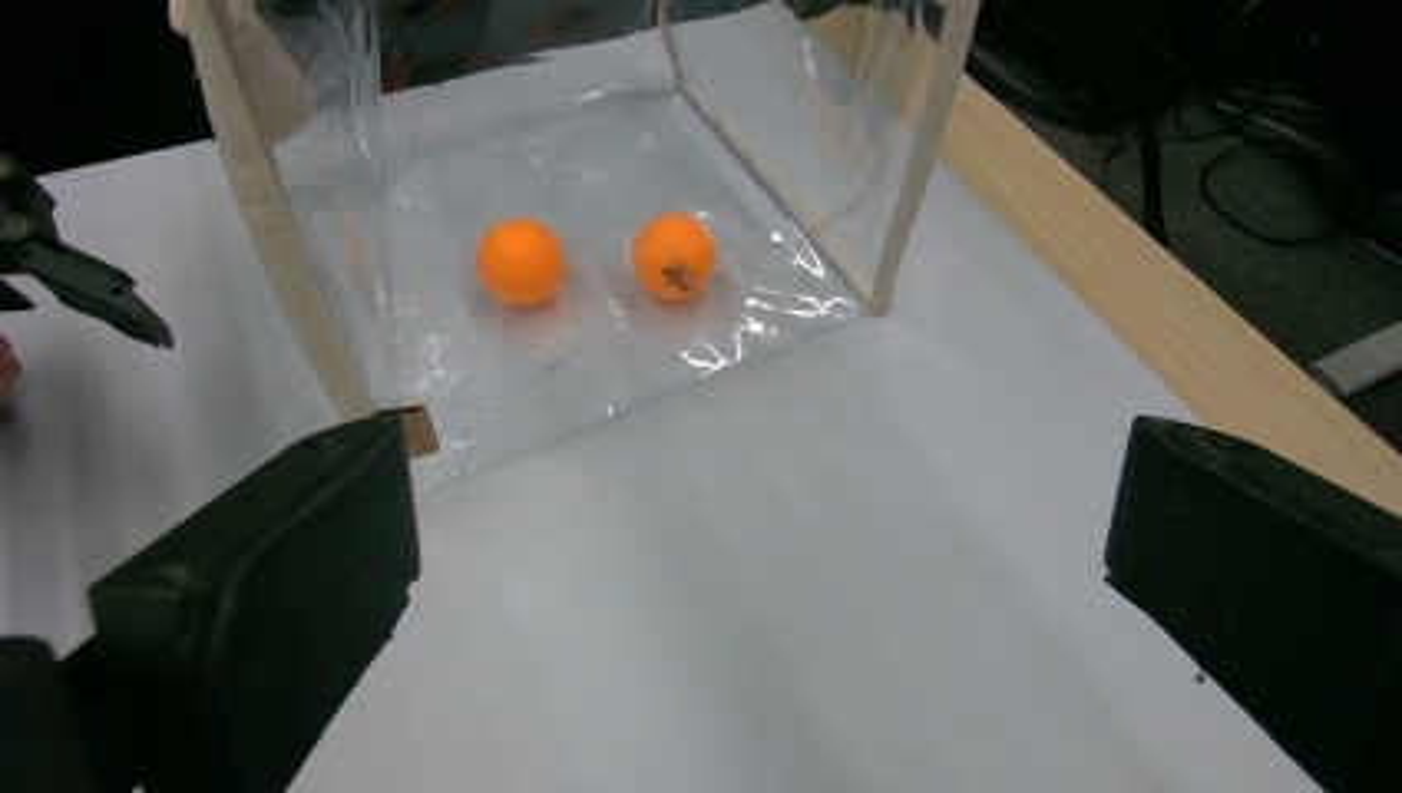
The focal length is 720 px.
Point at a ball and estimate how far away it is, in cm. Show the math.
Location: (520, 259)
Opposite edges: (520, 219), (520, 308)
Apparent size = 308 − 219 = 89 px
Actual size ≈ 4.1 cm
Depth = focal length × actual size / apparent size = 720 × 4.1 / 89 = 33.2 cm
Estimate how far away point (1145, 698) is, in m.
0.27
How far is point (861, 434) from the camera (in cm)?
31.9
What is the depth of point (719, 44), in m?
0.47
